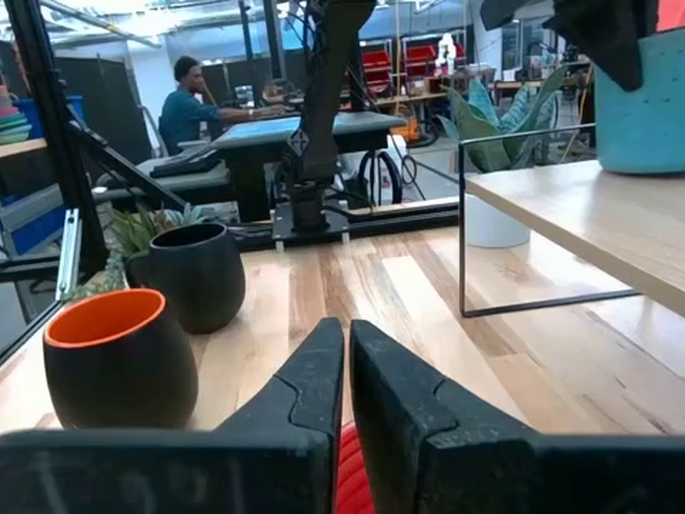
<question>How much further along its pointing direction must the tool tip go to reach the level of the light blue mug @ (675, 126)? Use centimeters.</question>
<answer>Estimated 25.0 centimeters.</answer>
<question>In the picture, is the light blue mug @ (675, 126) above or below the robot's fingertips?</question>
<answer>In the picture, the light blue mug @ (675, 126) is above the robot's fingertips.</answer>
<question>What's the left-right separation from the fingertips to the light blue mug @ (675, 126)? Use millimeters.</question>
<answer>About 261 millimeters right.</answer>
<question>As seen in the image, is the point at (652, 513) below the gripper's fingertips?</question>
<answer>Yes.</answer>
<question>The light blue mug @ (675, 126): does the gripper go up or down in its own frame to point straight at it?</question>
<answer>You'd move up.</answer>
